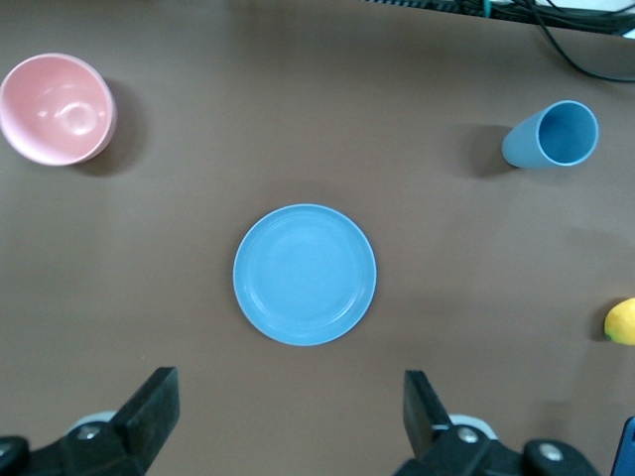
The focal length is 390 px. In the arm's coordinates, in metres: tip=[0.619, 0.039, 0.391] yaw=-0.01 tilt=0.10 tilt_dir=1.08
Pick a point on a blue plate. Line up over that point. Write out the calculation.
Blue plate: pixel (305, 268)
Spot straight below the gripper: (298, 273)
Offset right in the picture ≈ 0.010 m
Offset up in the picture ≈ 0.006 m
Picture right, in the arm's axes = (cos(yaw), sin(yaw)) = (cos(-0.01), sin(-0.01)) = (1.000, -0.010)
Picture up, in the arm's axes = (-sin(yaw), cos(yaw)) = (0.010, 1.000)
Move = offset right * picture right + offset up * picture up = 0.010 * (1.000, -0.010) + 0.006 * (0.010, 1.000) = (0.010, 0.006) m
Goal = tip + move = (0.619, 0.039) + (0.010, 0.006) = (0.629, 0.045) m
Distance to move = sqrt(0.010^2 + 0.006^2) = 0.012 m
Already lined up (within 0.02 m)? 0.012 < 0.02, so yes
